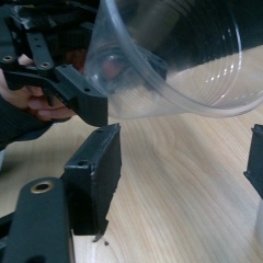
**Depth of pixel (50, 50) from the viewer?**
Pixel (50, 50) has a depth from the camera of 19.5 cm.

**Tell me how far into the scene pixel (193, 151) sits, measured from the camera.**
From the lens, pixel (193, 151) is about 30.2 cm away.

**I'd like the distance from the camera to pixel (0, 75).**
Looking through the camera, pixel (0, 75) is about 23.1 cm away.

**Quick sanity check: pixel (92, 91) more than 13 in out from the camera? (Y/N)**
N.

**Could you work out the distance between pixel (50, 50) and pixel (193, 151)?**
Straight-line distance, pixel (50, 50) to pixel (193, 151): 19.9 cm.

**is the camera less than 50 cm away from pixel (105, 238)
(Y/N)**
Y.

